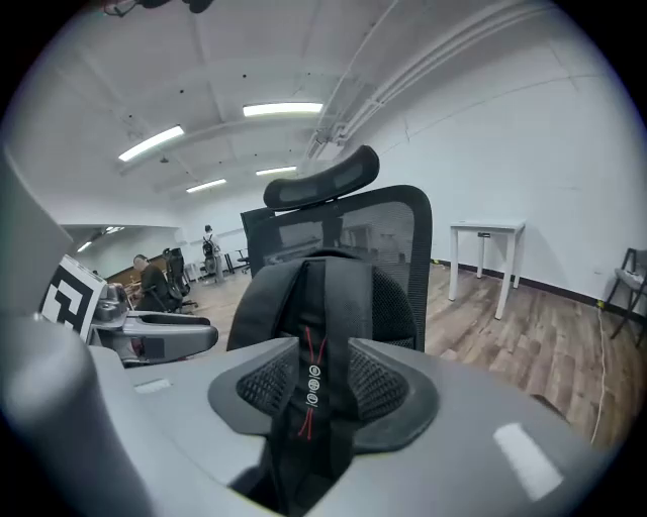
So how far away from us is the surface at (455, 280) in this picture?

1.2 m

Given 2 m, is the surface at (208, 162) nearer the camera than that? (yes/no)

No

What's the z-distance of the surface at (189, 231) from the camera?

4.2 m

What distance is the surface at (242, 175) from the camera at?

4.4 m

How much extra depth does the surface at (234, 290) have over the surface at (280, 229)?

2.6 m

From this vantage point, how far off is the surface at (272, 151)?

3.9 m

